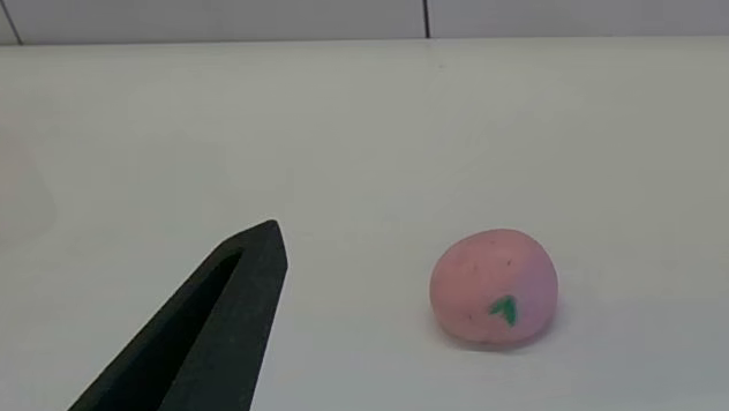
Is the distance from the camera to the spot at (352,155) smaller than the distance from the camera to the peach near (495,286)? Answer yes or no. no
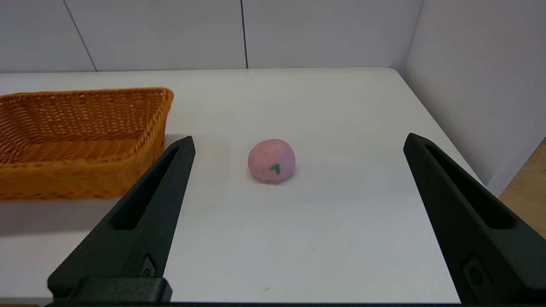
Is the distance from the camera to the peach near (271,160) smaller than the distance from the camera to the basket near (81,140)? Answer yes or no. yes
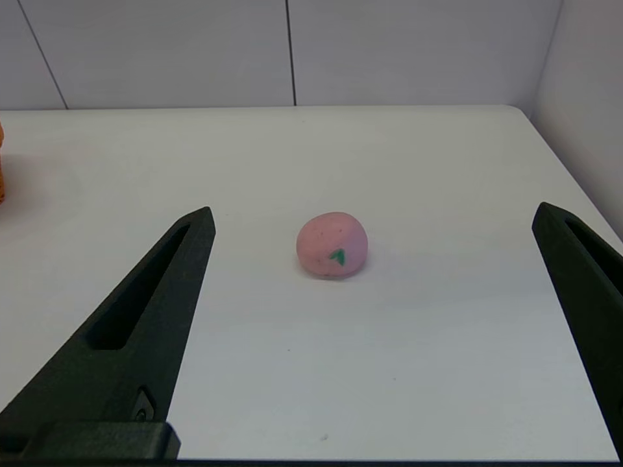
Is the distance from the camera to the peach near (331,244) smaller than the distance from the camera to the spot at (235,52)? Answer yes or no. yes
